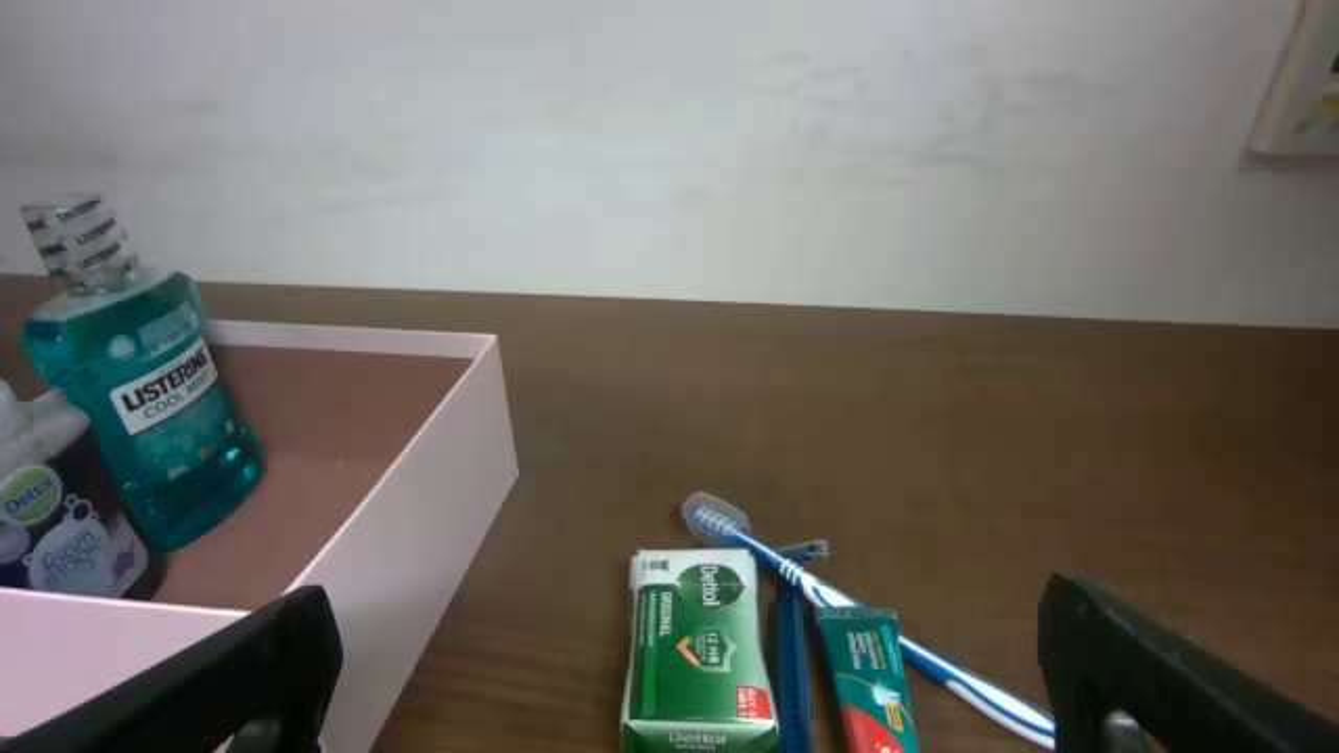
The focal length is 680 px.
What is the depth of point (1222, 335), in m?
0.556
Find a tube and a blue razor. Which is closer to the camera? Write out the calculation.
Tube: pixel (863, 680), depth ~ 25.6 cm
Blue razor: pixel (791, 626), depth ~ 28.8 cm
Comparison: 25.6 < 28.8
Answer: tube
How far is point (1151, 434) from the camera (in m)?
0.436
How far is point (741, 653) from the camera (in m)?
0.255
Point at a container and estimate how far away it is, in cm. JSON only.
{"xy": [452, 482], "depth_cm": 31.4}
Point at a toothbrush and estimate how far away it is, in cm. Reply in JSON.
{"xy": [840, 597], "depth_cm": 29.8}
